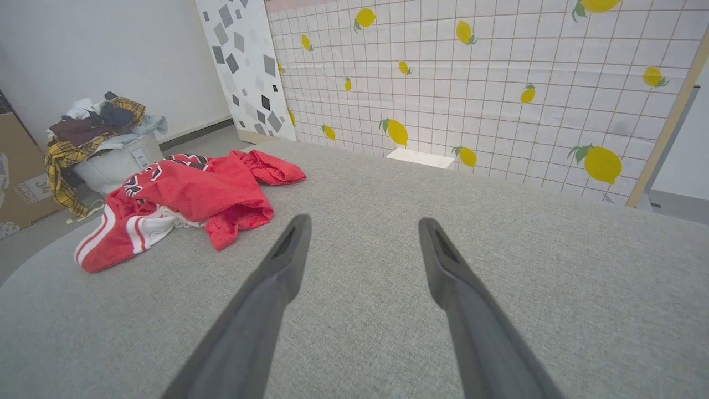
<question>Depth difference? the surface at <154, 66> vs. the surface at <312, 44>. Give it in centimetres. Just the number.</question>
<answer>53.3</answer>
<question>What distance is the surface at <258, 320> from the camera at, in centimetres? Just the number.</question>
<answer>6.7</answer>
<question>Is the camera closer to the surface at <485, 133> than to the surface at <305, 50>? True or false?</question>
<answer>true</answer>
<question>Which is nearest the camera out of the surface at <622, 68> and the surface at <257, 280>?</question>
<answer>surface at <257, 280></answer>
